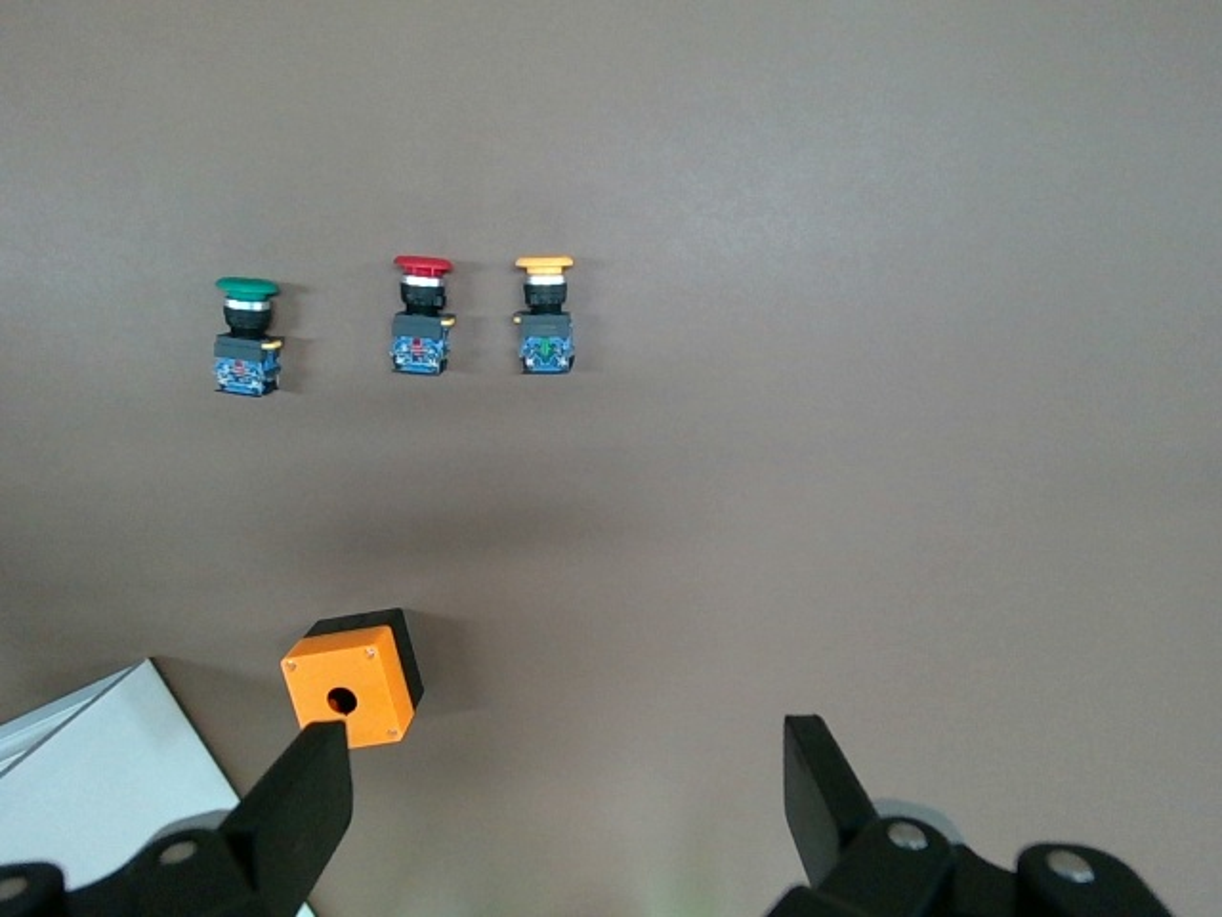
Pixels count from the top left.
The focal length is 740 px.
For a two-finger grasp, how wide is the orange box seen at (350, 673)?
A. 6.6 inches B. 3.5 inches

B

